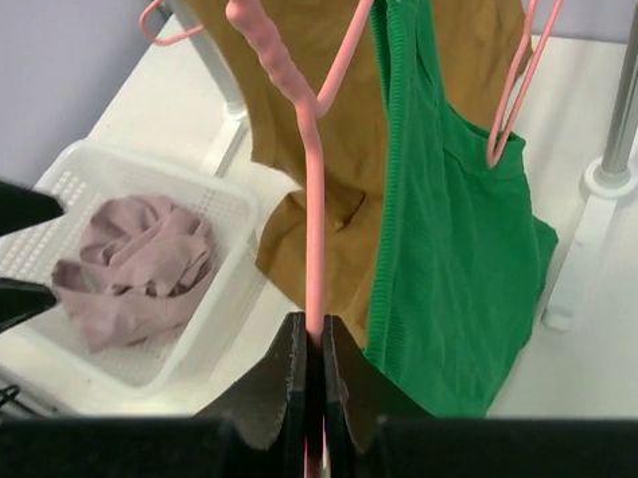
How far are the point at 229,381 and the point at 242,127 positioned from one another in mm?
378

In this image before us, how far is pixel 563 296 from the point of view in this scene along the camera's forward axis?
53.9cm

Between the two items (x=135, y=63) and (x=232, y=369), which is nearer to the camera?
(x=232, y=369)

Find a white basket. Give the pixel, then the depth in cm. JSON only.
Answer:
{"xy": [89, 189], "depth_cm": 77.4}

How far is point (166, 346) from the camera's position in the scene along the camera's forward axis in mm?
663

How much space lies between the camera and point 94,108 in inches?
38.18

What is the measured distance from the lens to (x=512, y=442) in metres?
0.033

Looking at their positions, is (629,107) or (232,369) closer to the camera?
(629,107)

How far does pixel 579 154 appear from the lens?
0.631 meters

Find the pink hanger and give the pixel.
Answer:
[314,195]

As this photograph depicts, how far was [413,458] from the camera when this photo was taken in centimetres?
3.2

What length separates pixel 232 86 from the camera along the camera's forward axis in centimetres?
76.0

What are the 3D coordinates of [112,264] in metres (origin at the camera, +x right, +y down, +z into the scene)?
(-0.270, 0.034, 0.688)

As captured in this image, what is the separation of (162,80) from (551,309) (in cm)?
73.0

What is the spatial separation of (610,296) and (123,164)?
618mm

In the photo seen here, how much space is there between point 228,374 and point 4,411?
1.067 ft

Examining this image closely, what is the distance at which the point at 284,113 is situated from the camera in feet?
1.770

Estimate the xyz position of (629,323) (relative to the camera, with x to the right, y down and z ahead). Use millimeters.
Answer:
(315, 86, 527)

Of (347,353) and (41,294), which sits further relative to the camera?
(41,294)
